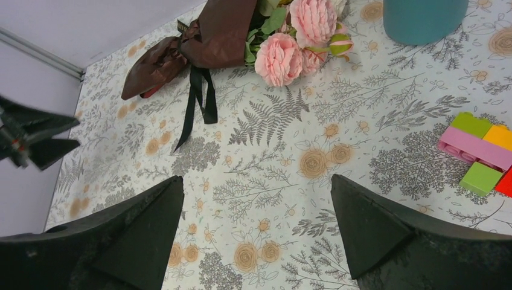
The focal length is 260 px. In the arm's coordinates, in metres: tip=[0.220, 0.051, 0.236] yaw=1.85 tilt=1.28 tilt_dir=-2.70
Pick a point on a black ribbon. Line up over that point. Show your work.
Black ribbon: pixel (200, 74)
Where the gripper would land: (344, 217)
Error right in the image ~ -0.245 m
Error up in the image ~ 0.293 m
Image right, in the arm's axes = (cos(yaw), sin(yaw)) = (cos(1.85), sin(1.85)) = (-0.276, 0.961)
Image up, in the arm's axes = (-sin(yaw), cos(yaw)) = (-0.961, -0.276)
Move = error right * image right + error up * image up = -0.245 * (-0.276, 0.961) + 0.293 * (-0.961, -0.276) = (-0.214, -0.316) m
Goal = tip + move = (0.220, 0.051) + (-0.214, -0.316) = (0.006, -0.265) m
Length of the move = sqrt((-0.214)**2 + (-0.316)**2) = 0.382 m
Lined up before moving (within 0.02 m)? 0.382 >= 0.02, so no
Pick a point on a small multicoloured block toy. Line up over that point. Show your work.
Small multicoloured block toy: pixel (475, 140)
Where the gripper would land: (344, 217)
Error right in the image ~ 0.149 m
Error up in the image ~ 0.067 m
Image right, in the arm's axes = (cos(yaw), sin(yaw)) = (cos(1.85), sin(1.85)) = (-0.276, 0.961)
Image up, in the arm's axes = (-sin(yaw), cos(yaw)) = (-0.961, -0.276)
Move = error right * image right + error up * image up = 0.149 * (-0.276, 0.961) + 0.067 * (-0.961, -0.276) = (-0.106, 0.125) m
Goal = tip + move = (0.220, 0.051) + (-0.106, 0.125) = (0.114, 0.176) m
Length of the move = sqrt((-0.106)**2 + 0.125**2) = 0.164 m
Lined up before moving (within 0.02 m)? 0.164 >= 0.02, so no
